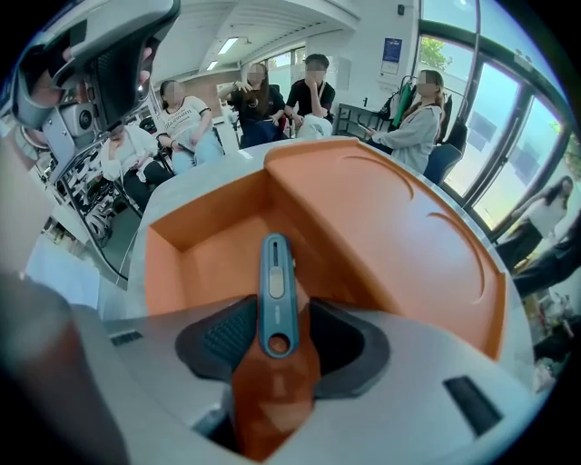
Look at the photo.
Work out how far pixel [345, 125] is from the camera's viewpoint. Measure in feet.
Answer: 5.9 ft
Please tell me the depth of pixel [357, 108] as seen from the camera. Measure in feet.
Answer: 4.8 ft
Depth of pixel [386, 127] from the viewer? Measure in feet.
Answer: 4.5 ft
distance camera pixel [341, 128]
Measure in feet.
Answer: 6.2 ft
Which lies at the greater depth: pixel [364, 113] or pixel [342, 127]?
Answer: pixel [342, 127]
From where this photo was taken, how far away is pixel [405, 148]? Measure in feet.
Answer: 2.1 ft
Let me check the distance from pixel [386, 127] to pixel [341, 128]. Measure in feet.
Answer: 2.4 ft
